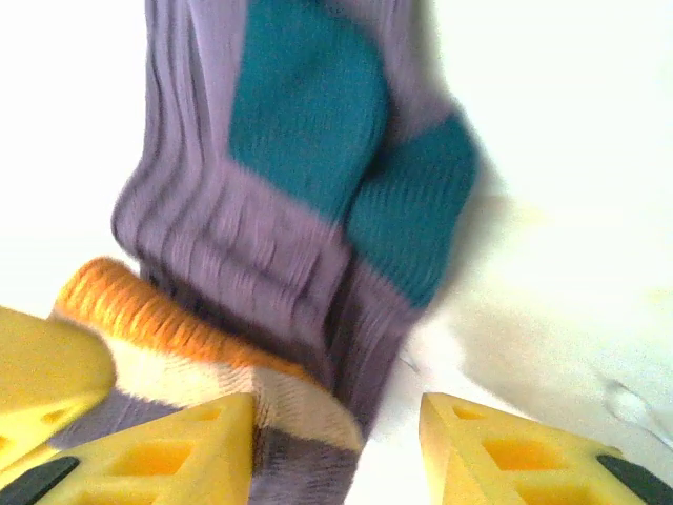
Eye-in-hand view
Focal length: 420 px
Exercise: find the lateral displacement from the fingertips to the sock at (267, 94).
About 1.7 centimetres left.

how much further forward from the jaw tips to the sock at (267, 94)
3.8 centimetres more.

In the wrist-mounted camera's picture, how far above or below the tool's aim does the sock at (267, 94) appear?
You need 6.5 centimetres up.

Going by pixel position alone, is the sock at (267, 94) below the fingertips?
No.

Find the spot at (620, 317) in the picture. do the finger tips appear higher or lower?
The finger tips are lower in the picture.

